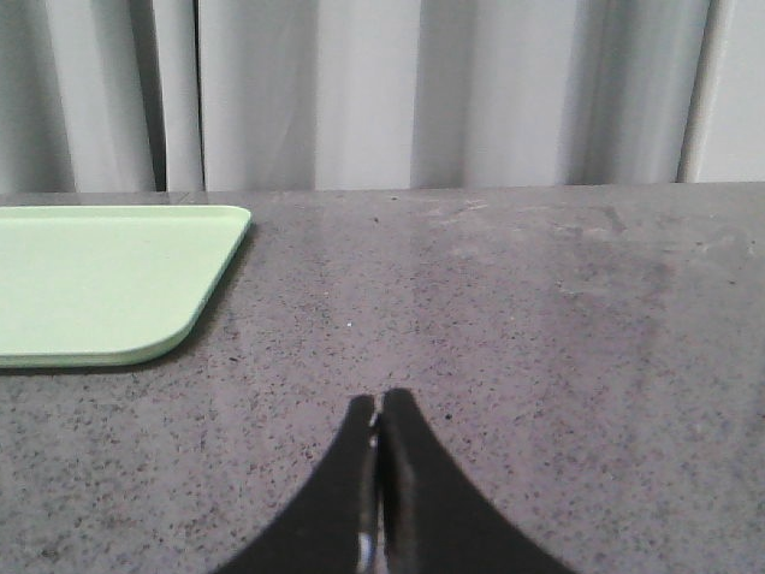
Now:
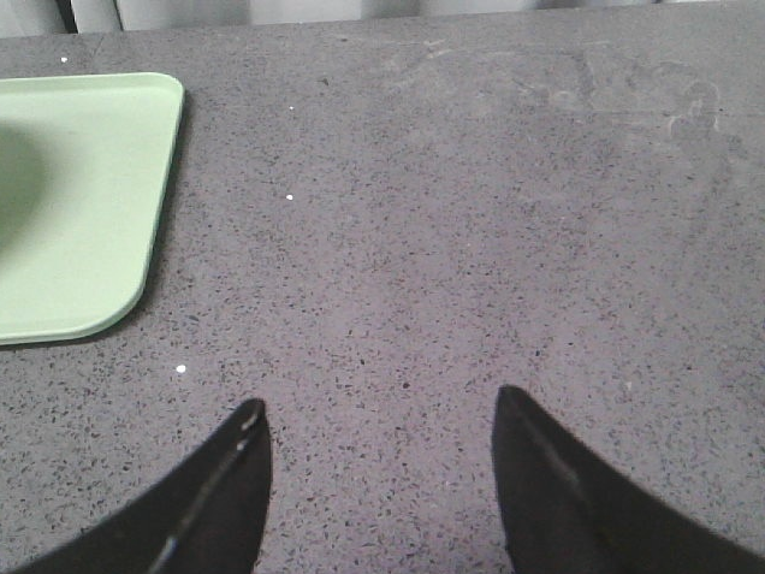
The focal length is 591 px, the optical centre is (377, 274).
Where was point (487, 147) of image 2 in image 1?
[527, 259]
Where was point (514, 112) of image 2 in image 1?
[550, 239]
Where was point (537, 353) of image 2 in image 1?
[591, 398]
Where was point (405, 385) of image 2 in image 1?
[448, 417]
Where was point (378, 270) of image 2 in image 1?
[420, 332]
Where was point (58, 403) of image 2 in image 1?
[83, 415]
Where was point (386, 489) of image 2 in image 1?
hidden
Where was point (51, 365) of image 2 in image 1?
[85, 387]
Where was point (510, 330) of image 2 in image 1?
[560, 380]
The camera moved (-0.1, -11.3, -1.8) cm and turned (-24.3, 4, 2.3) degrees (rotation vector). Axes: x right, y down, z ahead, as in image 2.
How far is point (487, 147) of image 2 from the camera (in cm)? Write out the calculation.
Same point in image 1: (527, 259)
Lens distortion: small
Corrected for the turn = (527, 259) rotated by (24.3, -4, -2.3) degrees = (491, -15)
Shift in y = -15 − 147 = -162 px
Pixels from centre = -15 − 274 = -289 px
Depth = (focal length × move down − pixels from centre × move ahead) / shift = (591 × (-11.3) − (-289) × (-1.8)) / (-162) = (-6678.3 − 520.2) / (-162) = -7198.5 / (-162) = 44.4 cm
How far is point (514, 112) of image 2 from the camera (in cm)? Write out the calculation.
Same point in image 1: (550, 239)
Lens distortion: small
Corrected for the turn = (550, 239) rotated by (24.3, -4, -2.3) degrees = (517, -40)
Shift in y = -40 − 112 = -152 px
Pixels from centre = -40 − 274 = -314 px
Depth = (focal length × move down − pixels from centre × move ahead) / shift = (591 × (-11.3) − (-314) × (-1.8)) / (-152) = (-6678.3 − 565.2) / (-152) = -7243.5 / (-152) = 47.7 cm
